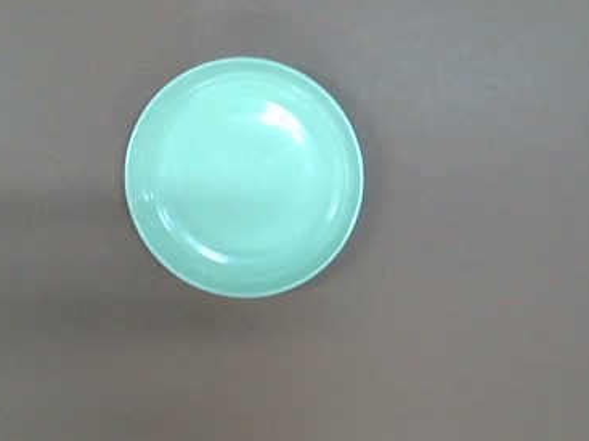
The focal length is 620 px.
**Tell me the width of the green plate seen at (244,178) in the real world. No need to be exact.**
0.20 metres

